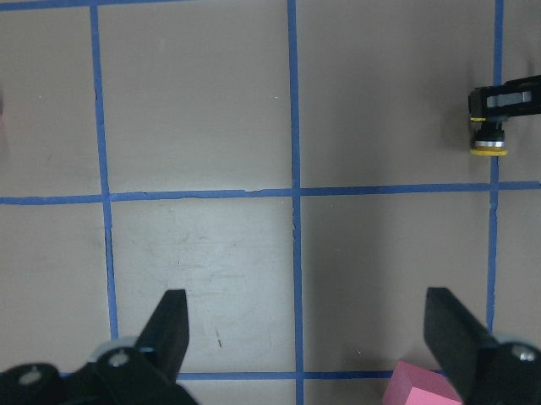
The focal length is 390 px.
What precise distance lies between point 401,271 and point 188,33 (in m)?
0.390

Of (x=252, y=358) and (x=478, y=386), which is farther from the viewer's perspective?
(x=252, y=358)

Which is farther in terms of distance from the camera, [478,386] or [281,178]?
[281,178]

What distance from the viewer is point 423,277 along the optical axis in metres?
0.482

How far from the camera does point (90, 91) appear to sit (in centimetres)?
48.4

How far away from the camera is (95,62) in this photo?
1.579 feet

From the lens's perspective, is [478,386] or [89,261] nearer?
[478,386]

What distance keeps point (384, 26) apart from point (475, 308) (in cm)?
35.9

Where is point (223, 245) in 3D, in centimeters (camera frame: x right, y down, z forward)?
(-6.1, 5.3, 49.0)

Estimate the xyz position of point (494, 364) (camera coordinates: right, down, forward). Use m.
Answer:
(0.054, 0.039, 0.096)

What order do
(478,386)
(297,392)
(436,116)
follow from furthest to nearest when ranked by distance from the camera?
(297,392) → (436,116) → (478,386)

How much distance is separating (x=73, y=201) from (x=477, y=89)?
0.491m

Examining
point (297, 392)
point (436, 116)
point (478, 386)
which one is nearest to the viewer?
point (478, 386)

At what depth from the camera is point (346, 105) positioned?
1.554 feet

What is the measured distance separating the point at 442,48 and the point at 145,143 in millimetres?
376

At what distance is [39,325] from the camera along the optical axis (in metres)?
0.505

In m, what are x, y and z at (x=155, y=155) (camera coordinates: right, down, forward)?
(-0.145, -0.060, 0.486)

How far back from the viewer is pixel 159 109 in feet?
1.582

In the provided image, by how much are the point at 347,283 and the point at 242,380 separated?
184mm

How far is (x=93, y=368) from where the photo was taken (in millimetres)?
97

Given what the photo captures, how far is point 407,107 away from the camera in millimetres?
471

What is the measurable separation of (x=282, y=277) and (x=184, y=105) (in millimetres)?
245

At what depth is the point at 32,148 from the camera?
491mm
